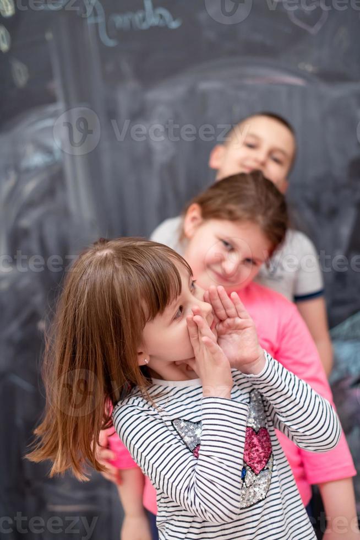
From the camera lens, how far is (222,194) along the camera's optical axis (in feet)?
3.74

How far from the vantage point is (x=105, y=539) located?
1616 millimetres

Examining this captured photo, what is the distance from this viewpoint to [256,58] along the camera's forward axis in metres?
1.58

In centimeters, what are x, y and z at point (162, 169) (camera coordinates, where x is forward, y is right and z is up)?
(164, -6, 33)

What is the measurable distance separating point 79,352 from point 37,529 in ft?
3.67

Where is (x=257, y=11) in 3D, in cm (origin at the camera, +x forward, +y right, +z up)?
(157, 24, 80)

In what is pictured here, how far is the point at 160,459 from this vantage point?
770 millimetres

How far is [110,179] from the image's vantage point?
1.65 m

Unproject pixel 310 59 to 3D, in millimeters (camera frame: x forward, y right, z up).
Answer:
(1562, 405, 653)

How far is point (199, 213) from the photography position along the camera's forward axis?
3.83 ft

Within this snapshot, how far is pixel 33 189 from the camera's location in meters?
1.67

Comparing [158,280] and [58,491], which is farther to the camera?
[58,491]

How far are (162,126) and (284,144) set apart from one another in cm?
44

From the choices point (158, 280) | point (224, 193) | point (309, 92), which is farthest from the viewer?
point (309, 92)

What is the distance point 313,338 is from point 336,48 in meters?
0.90

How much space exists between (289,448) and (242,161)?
74cm

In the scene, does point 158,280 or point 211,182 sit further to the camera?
point 211,182

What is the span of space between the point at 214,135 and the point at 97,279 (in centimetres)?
96

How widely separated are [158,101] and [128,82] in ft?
0.38

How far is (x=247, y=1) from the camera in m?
1.56

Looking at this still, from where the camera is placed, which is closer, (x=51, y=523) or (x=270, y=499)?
(x=270, y=499)

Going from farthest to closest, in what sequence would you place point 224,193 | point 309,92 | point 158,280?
1. point 309,92
2. point 224,193
3. point 158,280

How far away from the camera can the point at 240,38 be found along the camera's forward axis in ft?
5.18
